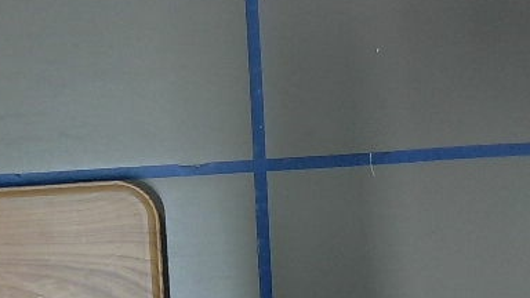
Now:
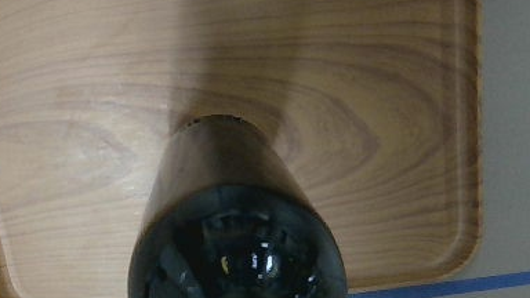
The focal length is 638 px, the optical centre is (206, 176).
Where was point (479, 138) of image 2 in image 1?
out of view
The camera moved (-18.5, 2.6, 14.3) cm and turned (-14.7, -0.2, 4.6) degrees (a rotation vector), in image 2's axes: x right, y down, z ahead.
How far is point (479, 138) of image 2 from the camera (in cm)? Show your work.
Match in image 1: out of view, so can't triangulate
Depth by eye ≈ 38.7 cm
